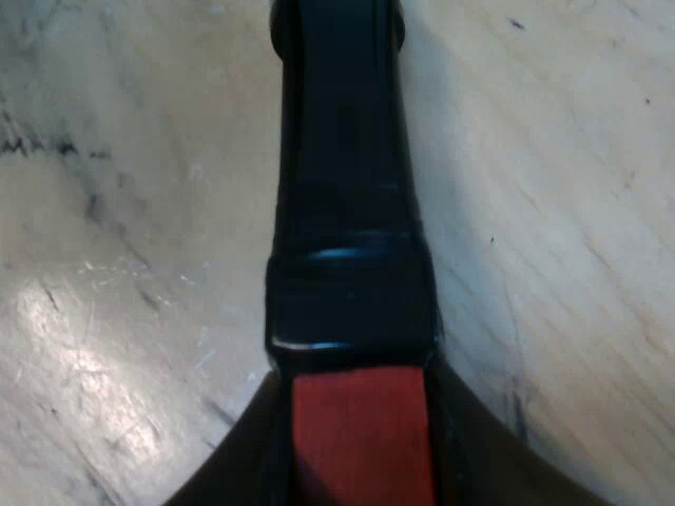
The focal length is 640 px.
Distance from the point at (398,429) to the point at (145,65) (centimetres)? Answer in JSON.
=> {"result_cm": 10.6}
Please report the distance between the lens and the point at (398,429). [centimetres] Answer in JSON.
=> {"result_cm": 9.0}
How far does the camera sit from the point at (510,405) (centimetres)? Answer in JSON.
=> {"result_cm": 12.6}
